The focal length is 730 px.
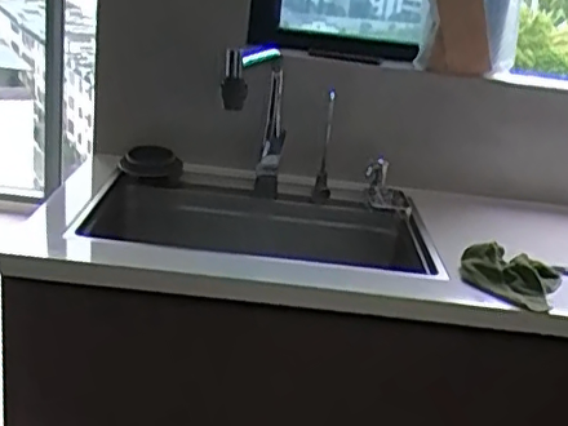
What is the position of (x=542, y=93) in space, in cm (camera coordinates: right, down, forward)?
(60.3, -27.8, 170.4)

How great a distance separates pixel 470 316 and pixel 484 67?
2.259 ft

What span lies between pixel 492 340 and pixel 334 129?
1.734 ft

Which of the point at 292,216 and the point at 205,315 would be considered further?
the point at 292,216

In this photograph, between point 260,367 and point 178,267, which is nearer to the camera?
point 178,267

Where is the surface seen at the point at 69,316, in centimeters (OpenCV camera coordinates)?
(-33.8, 16.4, 113.6)

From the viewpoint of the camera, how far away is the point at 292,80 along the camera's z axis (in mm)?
1434

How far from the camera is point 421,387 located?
127.4 centimetres

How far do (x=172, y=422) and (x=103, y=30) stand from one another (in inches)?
30.47

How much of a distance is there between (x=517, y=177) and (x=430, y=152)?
247mm

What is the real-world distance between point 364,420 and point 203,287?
424mm

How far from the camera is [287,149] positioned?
143.9 cm

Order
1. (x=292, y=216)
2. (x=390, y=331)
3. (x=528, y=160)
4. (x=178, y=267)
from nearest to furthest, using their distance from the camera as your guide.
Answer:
(x=178, y=267) < (x=390, y=331) < (x=292, y=216) < (x=528, y=160)

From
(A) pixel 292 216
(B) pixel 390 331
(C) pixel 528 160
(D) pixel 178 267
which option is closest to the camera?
(D) pixel 178 267

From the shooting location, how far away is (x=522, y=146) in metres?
1.727

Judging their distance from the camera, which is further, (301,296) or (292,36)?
(292,36)

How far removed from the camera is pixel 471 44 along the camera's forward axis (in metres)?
1.606

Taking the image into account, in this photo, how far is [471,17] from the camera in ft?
5.171

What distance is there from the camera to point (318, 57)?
4.749 feet

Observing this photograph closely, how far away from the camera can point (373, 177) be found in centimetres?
151.3

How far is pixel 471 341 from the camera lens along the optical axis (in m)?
1.217

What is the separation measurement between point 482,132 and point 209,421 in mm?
905

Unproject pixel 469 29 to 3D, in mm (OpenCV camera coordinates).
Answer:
(400, -398, 1579)
